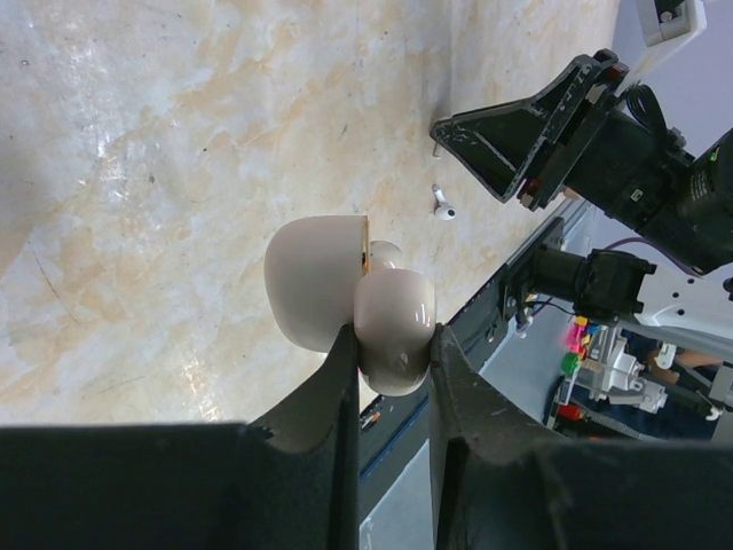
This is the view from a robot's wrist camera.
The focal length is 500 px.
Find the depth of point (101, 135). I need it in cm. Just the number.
19.0
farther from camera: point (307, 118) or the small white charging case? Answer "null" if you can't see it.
point (307, 118)
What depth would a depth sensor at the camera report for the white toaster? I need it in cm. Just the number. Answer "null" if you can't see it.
null
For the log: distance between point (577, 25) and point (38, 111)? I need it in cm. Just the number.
56.7
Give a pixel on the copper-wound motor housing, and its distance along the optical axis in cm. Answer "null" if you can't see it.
null
